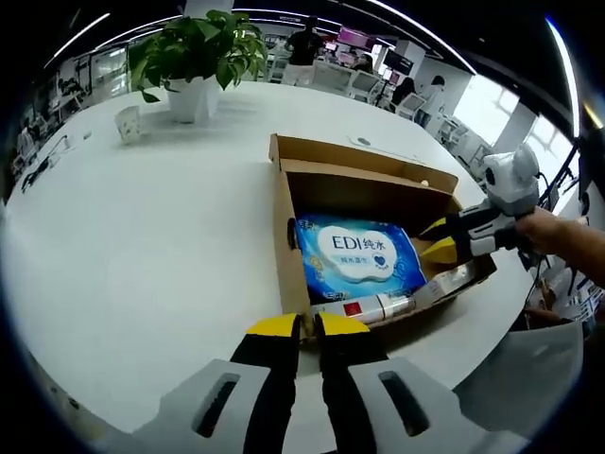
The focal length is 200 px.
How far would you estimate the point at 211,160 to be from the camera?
0.319 meters

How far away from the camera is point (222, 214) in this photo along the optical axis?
0.832 ft

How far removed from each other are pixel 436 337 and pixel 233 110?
0.695 metres

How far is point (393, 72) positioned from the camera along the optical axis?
8.997 ft

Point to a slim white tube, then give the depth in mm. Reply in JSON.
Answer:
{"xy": [372, 308], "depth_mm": 168}

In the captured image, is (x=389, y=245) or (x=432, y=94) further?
(x=432, y=94)

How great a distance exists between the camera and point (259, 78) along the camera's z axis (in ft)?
8.465

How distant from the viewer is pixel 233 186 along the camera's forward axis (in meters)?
0.290

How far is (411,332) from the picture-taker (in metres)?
0.206

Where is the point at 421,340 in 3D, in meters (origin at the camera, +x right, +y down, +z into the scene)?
(0.147, 0.152, 0.199)

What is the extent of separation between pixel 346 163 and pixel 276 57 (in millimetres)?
2766

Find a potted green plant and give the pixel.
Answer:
[199,57]

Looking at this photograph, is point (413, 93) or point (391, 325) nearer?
point (391, 325)

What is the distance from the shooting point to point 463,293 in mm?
264

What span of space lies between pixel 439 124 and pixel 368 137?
405.5 centimetres

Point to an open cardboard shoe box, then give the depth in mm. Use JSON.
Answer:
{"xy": [372, 184], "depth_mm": 232}

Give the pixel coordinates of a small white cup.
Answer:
(128, 123)

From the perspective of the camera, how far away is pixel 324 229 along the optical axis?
0.237 m

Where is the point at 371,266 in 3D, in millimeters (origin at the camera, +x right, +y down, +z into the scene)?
(72, 47, 219)

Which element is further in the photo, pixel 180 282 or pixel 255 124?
pixel 255 124

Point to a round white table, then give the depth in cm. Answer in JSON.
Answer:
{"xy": [142, 245], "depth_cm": 19.0}

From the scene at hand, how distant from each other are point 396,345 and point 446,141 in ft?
16.397
